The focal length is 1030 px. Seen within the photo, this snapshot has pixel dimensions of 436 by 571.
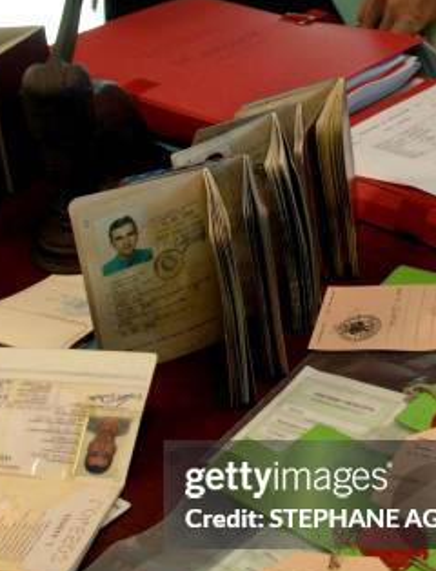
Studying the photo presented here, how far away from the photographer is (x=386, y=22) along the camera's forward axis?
1.39 m

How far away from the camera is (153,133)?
47.4 inches

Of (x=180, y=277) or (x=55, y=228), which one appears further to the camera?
(x=55, y=228)

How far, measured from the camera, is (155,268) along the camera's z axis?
31.6 inches

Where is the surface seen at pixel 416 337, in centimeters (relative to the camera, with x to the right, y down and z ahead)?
(16, 4, 83)

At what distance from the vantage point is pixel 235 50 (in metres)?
1.29

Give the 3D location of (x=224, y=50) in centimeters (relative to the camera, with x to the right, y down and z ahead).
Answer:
(1, -29, 130)

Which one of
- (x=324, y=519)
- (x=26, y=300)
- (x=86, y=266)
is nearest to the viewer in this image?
(x=324, y=519)

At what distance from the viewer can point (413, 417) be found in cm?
74

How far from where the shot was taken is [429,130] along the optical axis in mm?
1130

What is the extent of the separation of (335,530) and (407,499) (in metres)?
0.05

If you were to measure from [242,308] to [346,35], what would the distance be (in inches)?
24.6

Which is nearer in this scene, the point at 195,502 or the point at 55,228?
the point at 195,502

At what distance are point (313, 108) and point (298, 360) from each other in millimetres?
224

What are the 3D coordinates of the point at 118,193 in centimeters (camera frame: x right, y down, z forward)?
(-7, -7, 77)

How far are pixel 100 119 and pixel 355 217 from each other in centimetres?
27

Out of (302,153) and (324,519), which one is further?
(302,153)

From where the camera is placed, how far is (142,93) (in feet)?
3.94

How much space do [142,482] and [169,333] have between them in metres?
0.15

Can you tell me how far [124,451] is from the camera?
732mm

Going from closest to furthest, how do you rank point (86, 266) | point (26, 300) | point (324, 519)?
point (324, 519), point (86, 266), point (26, 300)

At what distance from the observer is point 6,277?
39.7 inches

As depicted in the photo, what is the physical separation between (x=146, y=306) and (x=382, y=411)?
0.20 meters
